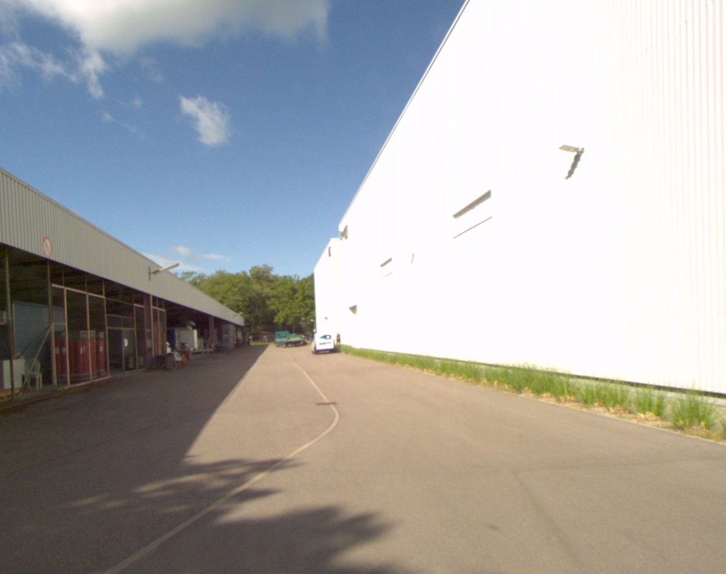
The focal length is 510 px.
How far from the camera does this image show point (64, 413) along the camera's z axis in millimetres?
11303

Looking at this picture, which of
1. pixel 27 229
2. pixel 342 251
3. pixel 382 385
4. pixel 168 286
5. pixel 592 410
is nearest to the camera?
pixel 592 410

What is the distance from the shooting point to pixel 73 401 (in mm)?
13201

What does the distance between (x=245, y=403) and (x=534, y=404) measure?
6975 mm

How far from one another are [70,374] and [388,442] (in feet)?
45.3

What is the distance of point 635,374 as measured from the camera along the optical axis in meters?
12.0

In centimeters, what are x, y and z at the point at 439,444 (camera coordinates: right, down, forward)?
(113, 241, 771)

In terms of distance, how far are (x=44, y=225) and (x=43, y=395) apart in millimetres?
4933

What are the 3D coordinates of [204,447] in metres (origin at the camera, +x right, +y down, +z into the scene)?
(-2.57, 2.57, 7.81)

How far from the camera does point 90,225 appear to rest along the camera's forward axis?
56.9 ft

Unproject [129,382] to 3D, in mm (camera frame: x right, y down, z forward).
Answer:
(-9055, 3660, 18809)

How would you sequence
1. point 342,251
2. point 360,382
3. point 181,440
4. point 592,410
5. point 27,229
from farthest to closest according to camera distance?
point 342,251
point 360,382
point 27,229
point 592,410
point 181,440

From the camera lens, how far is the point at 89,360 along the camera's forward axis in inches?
682

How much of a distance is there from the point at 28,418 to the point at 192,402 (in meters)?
3.84

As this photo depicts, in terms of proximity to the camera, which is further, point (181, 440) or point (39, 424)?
point (39, 424)

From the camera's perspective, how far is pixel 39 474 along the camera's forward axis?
6151 millimetres

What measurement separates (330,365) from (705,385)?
20017 mm

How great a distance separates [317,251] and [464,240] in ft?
182

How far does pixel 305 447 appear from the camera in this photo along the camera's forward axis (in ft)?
25.9

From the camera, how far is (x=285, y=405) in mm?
12718

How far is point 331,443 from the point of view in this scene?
8150mm

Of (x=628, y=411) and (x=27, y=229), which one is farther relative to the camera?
(x=27, y=229)

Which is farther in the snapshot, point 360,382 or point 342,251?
point 342,251
